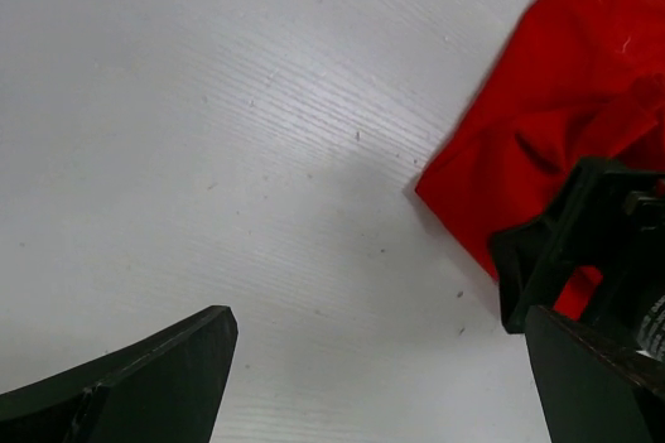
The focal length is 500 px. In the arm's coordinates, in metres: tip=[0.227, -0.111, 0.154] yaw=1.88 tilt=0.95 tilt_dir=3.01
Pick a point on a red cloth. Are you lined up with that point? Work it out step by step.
Red cloth: at (611, 68)
Where the gripper would land if it went straight down: (254, 277)
Gap right in the picture ≈ 0.285 m
Gap up in the picture ≈ 0.156 m
Picture right, in the arm's axes = (cos(yaw), sin(yaw)) = (cos(1.88), sin(1.88)) = (-0.304, 0.953)
Picture up, in the arm's axes = (-sin(yaw), cos(yaw)) = (-0.953, -0.304)
Move = gap right × picture right + gap up × picture up = 0.285 × (-0.304, 0.953) + 0.156 × (-0.953, -0.304) = (-0.235, 0.224) m
Goal = tip + move = (0.227, -0.111) + (-0.235, 0.224) = (-0.008, 0.113) m
Distance to move = √((-0.235)² + 0.224²) = 0.325 m
Lined up (within 0.02 m)? 0.325 ≥ 0.02, so no
